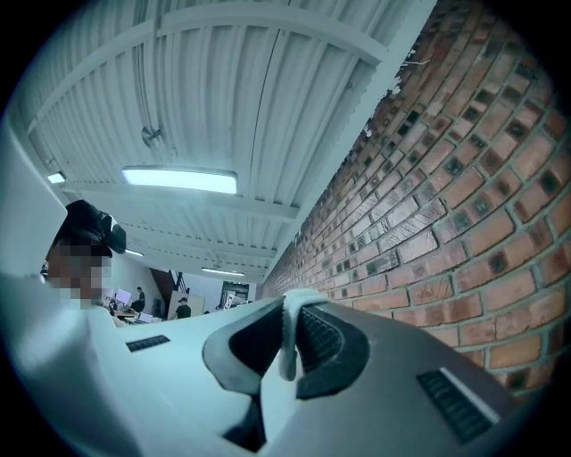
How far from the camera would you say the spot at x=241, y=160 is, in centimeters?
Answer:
Close to 117.0 cm.
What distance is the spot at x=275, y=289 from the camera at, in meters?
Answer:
Estimated at 2.138 m.
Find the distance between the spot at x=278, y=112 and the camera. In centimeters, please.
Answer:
Depth: 82.1 cm.
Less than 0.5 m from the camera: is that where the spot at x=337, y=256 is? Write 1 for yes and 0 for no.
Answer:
0
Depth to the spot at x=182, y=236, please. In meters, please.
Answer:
About 2.487 m from the camera.
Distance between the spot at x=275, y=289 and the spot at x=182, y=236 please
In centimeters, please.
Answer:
It comes to 229.0 cm.
